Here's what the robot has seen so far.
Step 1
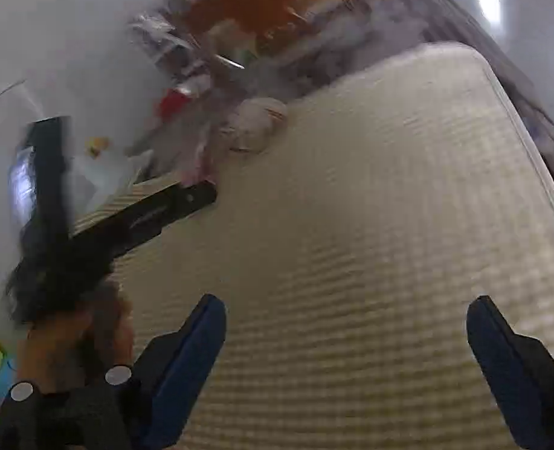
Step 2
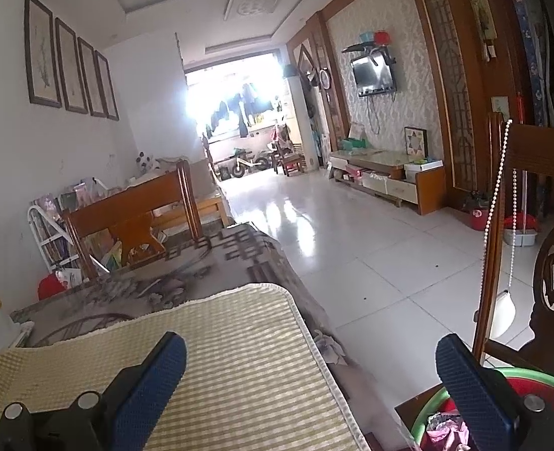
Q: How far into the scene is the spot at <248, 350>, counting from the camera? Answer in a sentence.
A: In this image, the depth of the spot at <248, 350> is roughly 13.9 inches.
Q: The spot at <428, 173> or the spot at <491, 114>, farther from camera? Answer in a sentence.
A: Between the spot at <428, 173> and the spot at <491, 114>, the greater distance from the camera belongs to the spot at <428, 173>.
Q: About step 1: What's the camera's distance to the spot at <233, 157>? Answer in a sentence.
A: The spot at <233, 157> lies at roughly 20.1 inches from the camera.
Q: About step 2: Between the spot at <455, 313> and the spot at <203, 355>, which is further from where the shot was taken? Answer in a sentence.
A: Looking at the spot at <203, 355> and the spot at <455, 313>, the one further back is the spot at <455, 313>.
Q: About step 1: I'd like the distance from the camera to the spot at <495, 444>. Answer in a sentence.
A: Looking through the camera, the spot at <495, 444> is about 5.5 inches away.
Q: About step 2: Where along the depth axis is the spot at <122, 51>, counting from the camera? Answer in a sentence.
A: From where the picture was taken, the spot at <122, 51> is about 113.9 inches away.
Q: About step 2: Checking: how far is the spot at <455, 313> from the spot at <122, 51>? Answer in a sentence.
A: A straight line from the spot at <455, 313> to the spot at <122, 51> would be 157.6 inches long.
